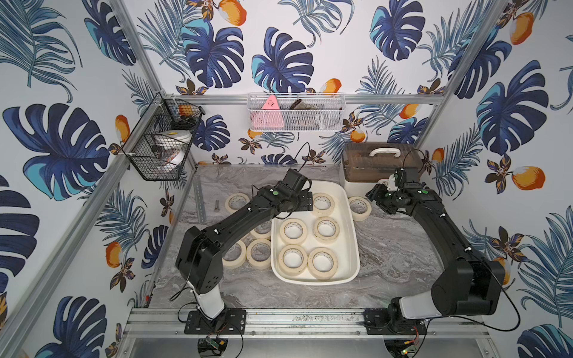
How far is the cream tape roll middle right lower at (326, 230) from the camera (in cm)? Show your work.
True size ≈ 12.0 cm
Opposite edges: (316, 239), (335, 220)
Apparent size = √((335 - 316)² + (239 - 220)²) = 27 px
Focal length ≈ 220 px
Distance = focal length × true size / apparent size = 220 × 12.0 / 27 = 97.8 cm
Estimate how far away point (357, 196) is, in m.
1.052
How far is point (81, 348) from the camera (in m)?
0.583
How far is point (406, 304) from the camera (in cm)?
63.3
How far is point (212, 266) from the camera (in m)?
0.453
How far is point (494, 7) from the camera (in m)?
0.706
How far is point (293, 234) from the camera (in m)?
0.960
